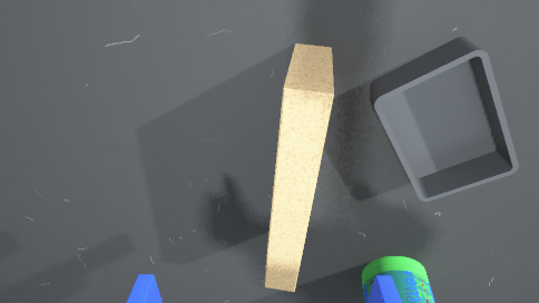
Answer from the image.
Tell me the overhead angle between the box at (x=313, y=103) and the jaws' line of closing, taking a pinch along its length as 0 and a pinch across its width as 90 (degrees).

87

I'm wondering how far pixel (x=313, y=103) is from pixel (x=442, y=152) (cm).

12.5

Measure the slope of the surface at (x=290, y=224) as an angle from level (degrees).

0

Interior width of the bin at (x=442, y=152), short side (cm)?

5.1

